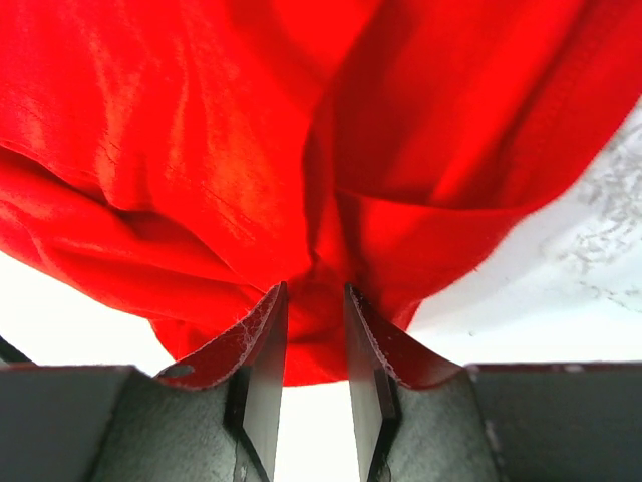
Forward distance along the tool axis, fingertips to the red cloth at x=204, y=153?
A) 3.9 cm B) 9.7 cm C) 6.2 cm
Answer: A
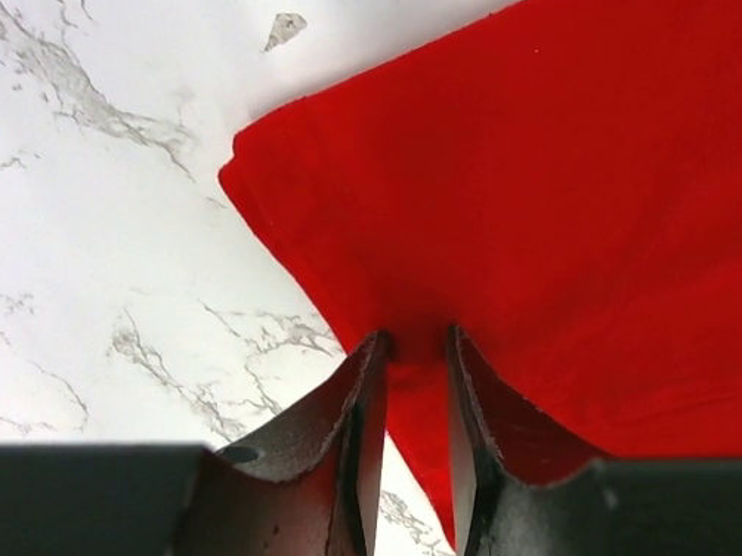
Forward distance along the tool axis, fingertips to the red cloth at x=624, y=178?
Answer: 1.6 cm
